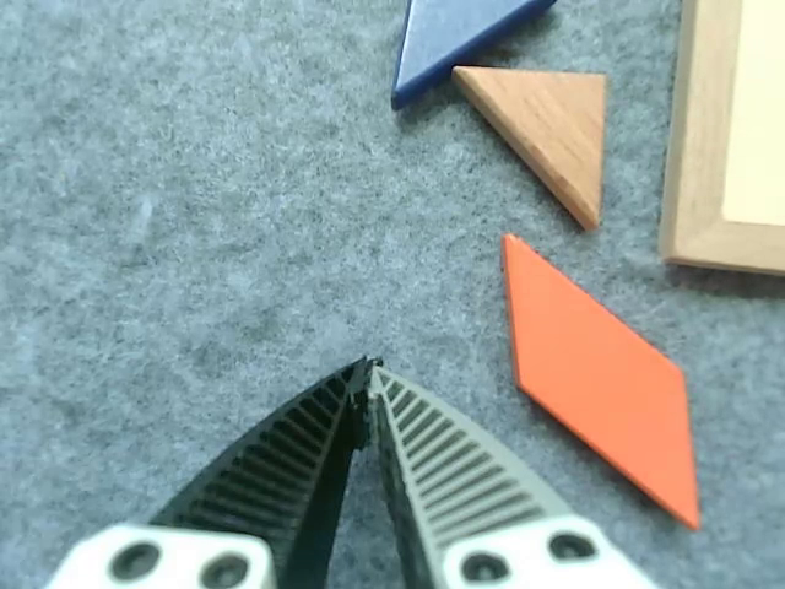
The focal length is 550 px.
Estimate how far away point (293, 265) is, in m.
0.13
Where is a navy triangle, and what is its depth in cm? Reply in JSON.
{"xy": [460, 30], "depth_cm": 12.5}
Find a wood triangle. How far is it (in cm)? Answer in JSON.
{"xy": [552, 123], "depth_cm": 12.4}
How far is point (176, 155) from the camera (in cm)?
13.7
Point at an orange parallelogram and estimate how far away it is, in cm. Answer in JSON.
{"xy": [601, 382], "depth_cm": 12.0}
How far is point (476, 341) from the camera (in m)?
0.13
